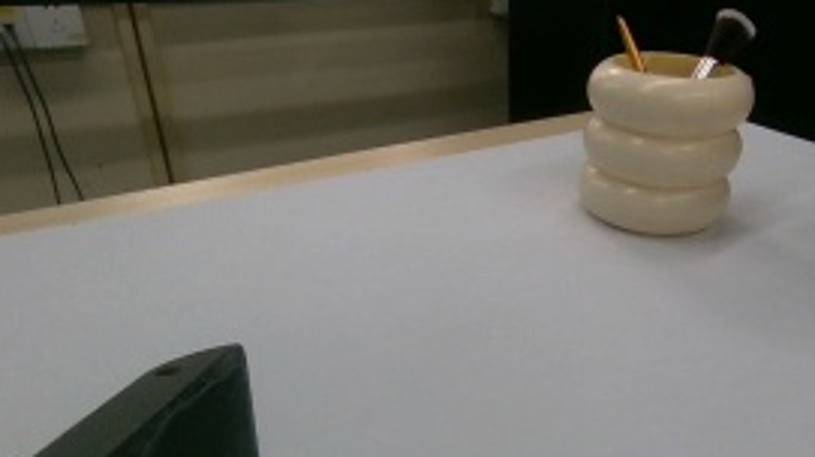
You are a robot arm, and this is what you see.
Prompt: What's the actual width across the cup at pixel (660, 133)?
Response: 9.8 centimeters

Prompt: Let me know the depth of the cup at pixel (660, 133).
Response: 38.9 centimeters

